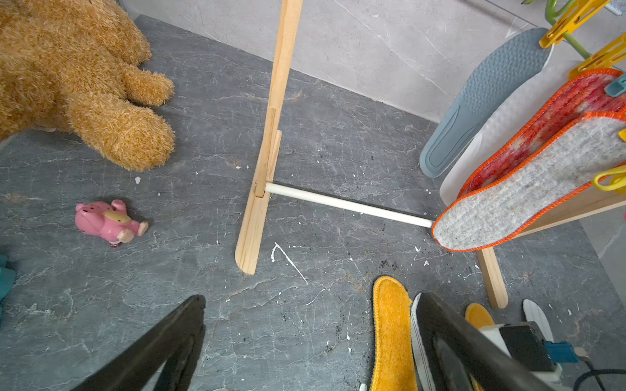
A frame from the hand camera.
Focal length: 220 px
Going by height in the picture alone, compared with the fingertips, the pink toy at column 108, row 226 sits higher.
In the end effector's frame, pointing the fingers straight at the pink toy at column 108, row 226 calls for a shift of 0.219 meters left and 0.054 meters down.
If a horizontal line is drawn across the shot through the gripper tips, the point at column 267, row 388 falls below it.
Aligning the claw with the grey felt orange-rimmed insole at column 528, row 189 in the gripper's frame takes 0.255 meters right and 0.031 meters down.
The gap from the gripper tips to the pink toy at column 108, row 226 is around 0.260 meters.
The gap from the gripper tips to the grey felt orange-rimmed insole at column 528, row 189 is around 0.306 meters.
